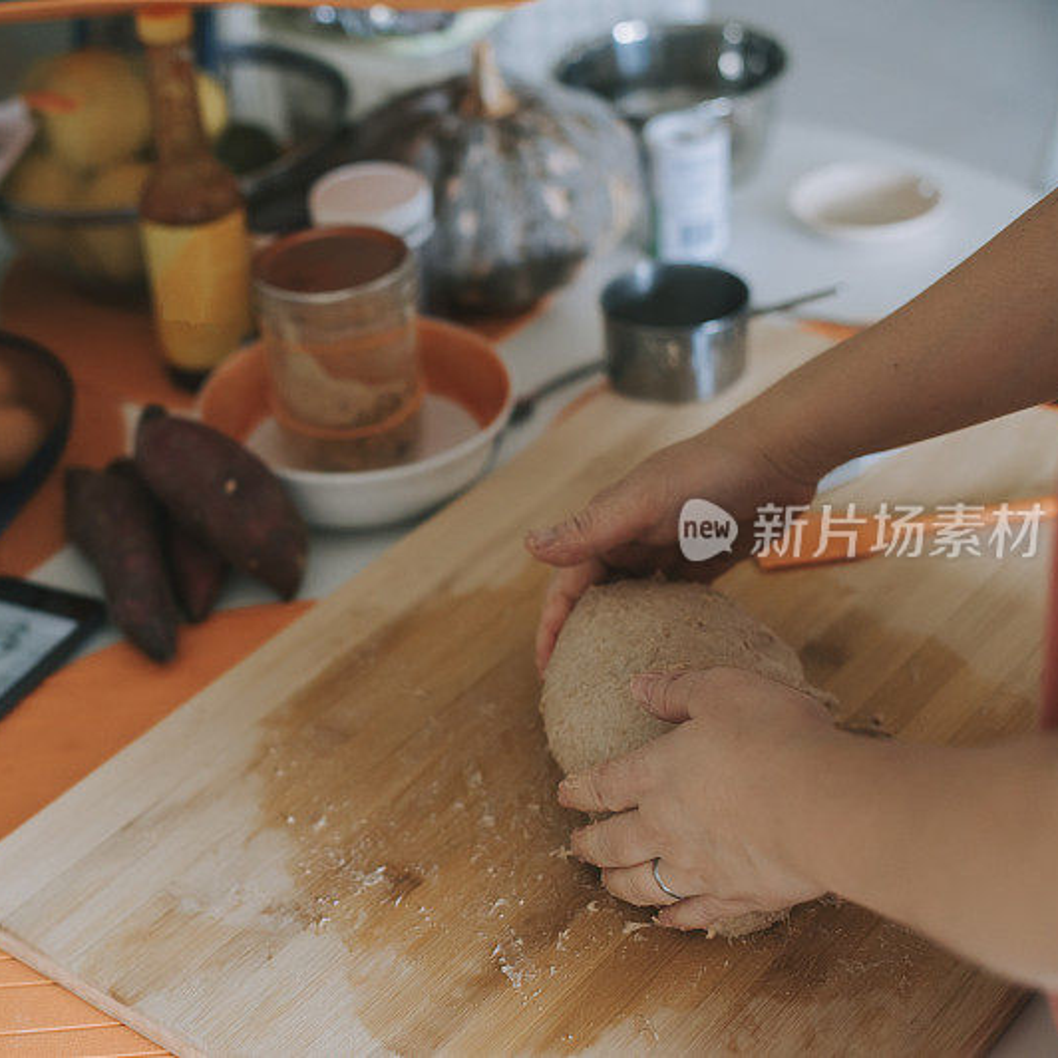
Length of the white ceramic bowl at (398, 486) (millimeters)? Return JSON.
=> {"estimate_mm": 160}
Estimate the distance from the camera to the white ceramic bowl at (398, 486). (Unit: millimeters) Return JSON.
=> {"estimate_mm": 1079}
